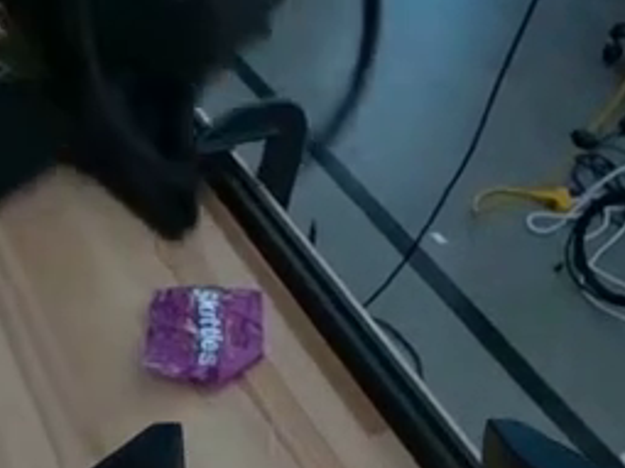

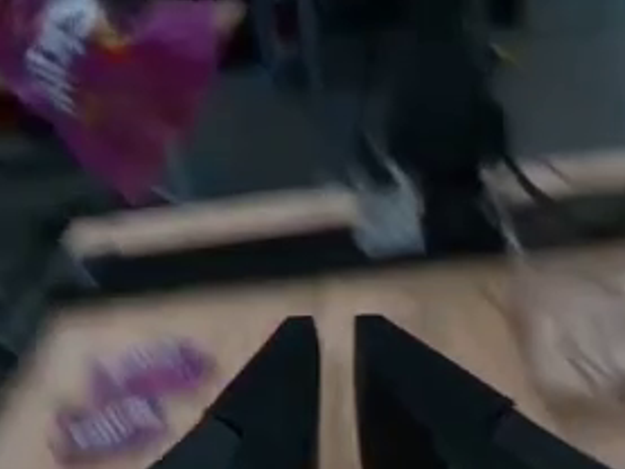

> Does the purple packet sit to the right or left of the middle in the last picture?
left
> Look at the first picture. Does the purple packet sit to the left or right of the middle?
left
